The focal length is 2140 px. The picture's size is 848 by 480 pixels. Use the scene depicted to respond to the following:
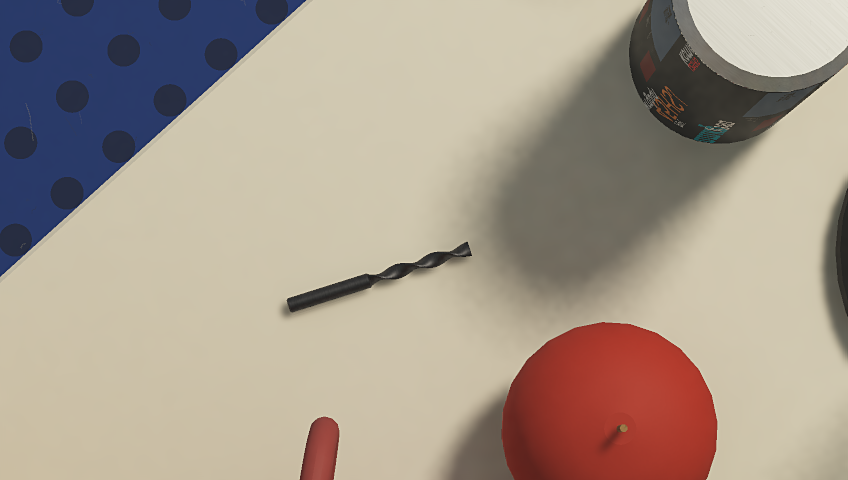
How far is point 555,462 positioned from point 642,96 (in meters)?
0.149

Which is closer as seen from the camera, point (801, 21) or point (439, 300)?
point (801, 21)

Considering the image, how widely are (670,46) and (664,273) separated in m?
0.115

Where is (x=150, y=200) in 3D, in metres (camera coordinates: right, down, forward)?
(-0.101, -0.015, 0.786)

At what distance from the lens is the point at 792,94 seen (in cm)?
68.5

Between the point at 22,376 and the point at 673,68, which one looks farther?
the point at 22,376

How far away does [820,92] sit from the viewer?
796 mm

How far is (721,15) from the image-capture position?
26.53 inches

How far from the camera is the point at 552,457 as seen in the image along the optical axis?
2.356ft

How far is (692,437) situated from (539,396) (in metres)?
0.053

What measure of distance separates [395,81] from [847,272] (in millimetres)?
180

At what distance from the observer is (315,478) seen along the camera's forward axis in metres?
0.687

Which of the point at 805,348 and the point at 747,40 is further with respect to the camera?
the point at 805,348

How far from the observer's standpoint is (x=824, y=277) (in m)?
0.789

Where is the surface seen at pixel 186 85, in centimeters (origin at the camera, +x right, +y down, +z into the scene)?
(-18.2, -11.9, 164.1)

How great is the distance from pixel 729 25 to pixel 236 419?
236 millimetres

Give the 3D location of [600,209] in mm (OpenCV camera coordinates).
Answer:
(65, -11, 790)

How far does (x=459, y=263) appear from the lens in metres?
0.787

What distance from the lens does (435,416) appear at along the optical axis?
2.562 ft

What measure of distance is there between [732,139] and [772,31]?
0.108 metres

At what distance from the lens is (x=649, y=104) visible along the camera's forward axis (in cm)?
78.2
